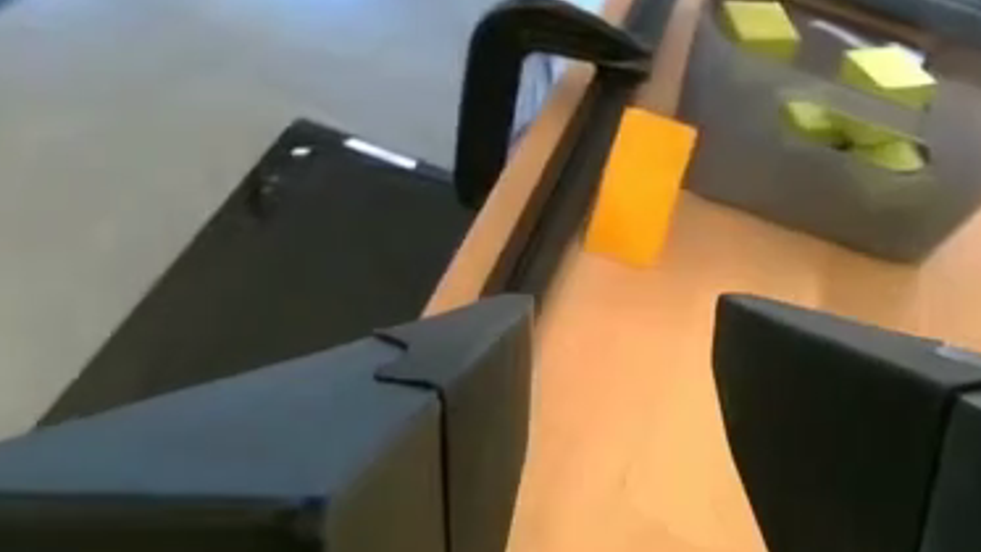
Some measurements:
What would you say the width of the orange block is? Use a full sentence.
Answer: Edge to edge, the orange block spans 3.2 centimeters.
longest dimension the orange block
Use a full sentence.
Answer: Along its longest axis, the orange block measures 6.0 centimeters.
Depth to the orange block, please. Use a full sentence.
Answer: The camera depth at the orange block is 34.3 centimeters.
